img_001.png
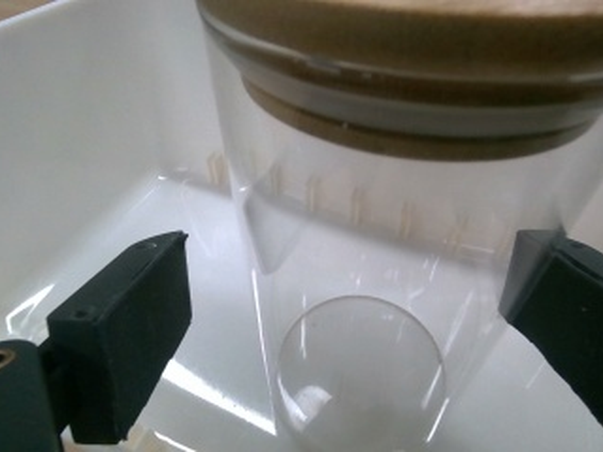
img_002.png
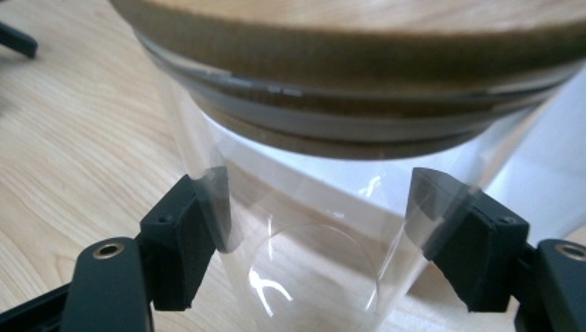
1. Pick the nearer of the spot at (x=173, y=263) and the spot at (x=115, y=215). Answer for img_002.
The spot at (x=173, y=263).
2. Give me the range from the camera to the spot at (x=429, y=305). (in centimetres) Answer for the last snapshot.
Roughly 16.4 cm.
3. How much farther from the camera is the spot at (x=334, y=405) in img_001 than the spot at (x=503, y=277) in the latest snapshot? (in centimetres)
6.8 cm.
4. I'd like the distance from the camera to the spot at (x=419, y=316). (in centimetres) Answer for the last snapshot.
Roughly 16.1 cm.
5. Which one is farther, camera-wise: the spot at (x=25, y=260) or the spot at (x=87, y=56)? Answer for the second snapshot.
The spot at (x=87, y=56).
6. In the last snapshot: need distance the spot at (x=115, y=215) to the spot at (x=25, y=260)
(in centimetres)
Roughly 5.7 cm.
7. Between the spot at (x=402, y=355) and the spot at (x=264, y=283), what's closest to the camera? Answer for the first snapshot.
The spot at (x=402, y=355).
